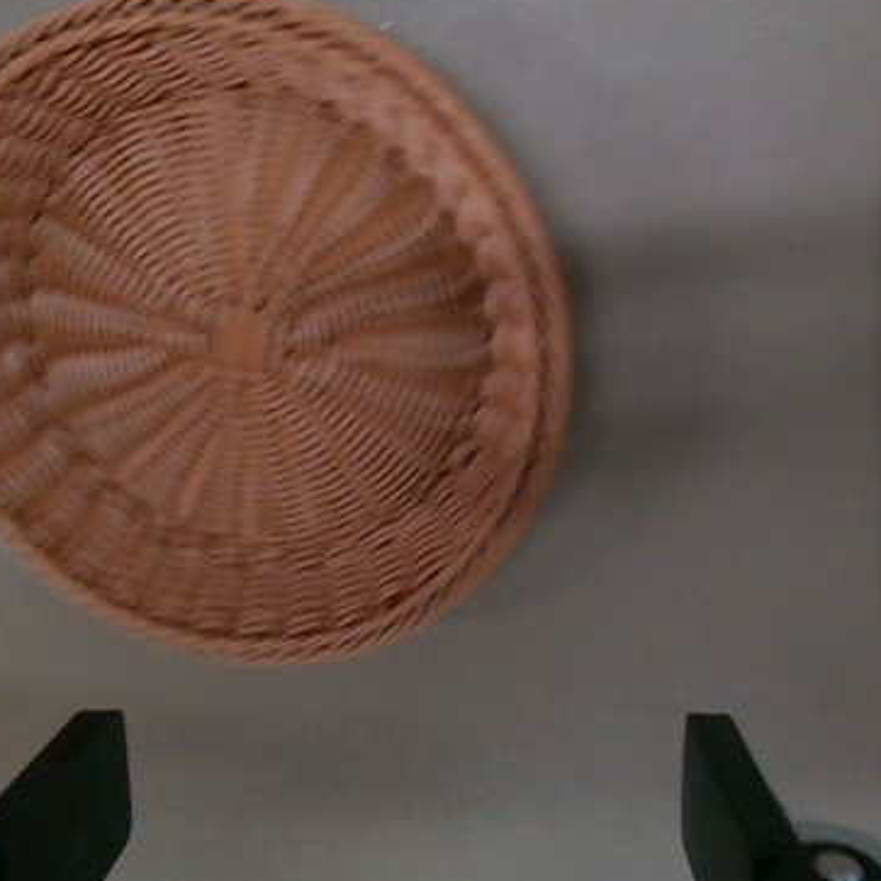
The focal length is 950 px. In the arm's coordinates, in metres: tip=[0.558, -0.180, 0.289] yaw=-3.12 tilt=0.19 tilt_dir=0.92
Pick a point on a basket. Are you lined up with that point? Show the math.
Basket: pixel (229, 312)
Spot straight below the gripper: (518, 370)
Offset right in the image ≈ -0.135 m
Offset up in the image ≈ 0.018 m
Image right, in the arm's axes = (cos(yaw), sin(yaw)) = (cos(-3.12), sin(-3.12)) = (-1.000, -0.022)
Image up, in the arm's axes = (-sin(yaw), cos(yaw)) = (0.022, -1.000)
Move = offset right * image right + offset up * image up = -0.135 * (-1.000, -0.022) + 0.018 * (0.022, -1.000) = (0.135, -0.015) m
Target = tip + move = (0.558, -0.180) + (0.135, -0.015) = (0.693, -0.195) m
Length of the move = sqrt(0.135^2 + (-0.015)^2) = 0.136 m
Lined up (within 0.02 m)? 0.136 >= 0.02, so no
